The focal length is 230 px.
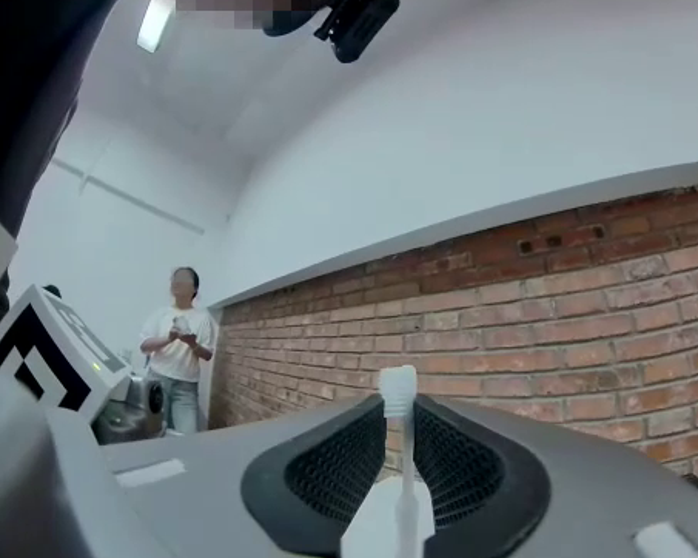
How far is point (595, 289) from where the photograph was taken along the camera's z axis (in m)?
0.327

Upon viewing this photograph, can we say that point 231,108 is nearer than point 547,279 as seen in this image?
No

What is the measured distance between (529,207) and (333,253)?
1.972ft

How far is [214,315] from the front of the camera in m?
1.938

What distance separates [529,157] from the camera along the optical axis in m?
0.397

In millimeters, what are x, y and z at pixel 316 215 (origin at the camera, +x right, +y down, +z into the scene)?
(-141, -267, 979)

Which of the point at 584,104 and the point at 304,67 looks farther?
the point at 304,67

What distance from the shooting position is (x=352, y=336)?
2.644 feet

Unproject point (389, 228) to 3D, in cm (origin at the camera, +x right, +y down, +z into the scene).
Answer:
(11.1, -14.3, 64.6)

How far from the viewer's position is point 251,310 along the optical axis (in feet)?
4.923

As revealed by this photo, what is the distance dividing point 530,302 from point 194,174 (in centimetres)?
279.3

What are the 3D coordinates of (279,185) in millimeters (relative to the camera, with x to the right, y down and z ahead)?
(-465, -597, 1476)

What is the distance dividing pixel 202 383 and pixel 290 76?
99.53 inches

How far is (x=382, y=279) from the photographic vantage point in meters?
0.785

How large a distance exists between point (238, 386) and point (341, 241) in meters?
1.188

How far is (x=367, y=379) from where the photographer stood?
27.71 inches

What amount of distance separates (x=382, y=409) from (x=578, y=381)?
0.508 metres

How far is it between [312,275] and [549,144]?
920 millimetres

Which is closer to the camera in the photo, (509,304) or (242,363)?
(509,304)

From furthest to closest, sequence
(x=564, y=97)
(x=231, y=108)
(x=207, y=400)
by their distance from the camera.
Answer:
(x=231, y=108), (x=207, y=400), (x=564, y=97)

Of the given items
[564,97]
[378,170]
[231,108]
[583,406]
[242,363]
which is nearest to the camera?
[583,406]

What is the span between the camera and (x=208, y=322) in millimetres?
1450

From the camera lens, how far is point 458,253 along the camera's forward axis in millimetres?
607
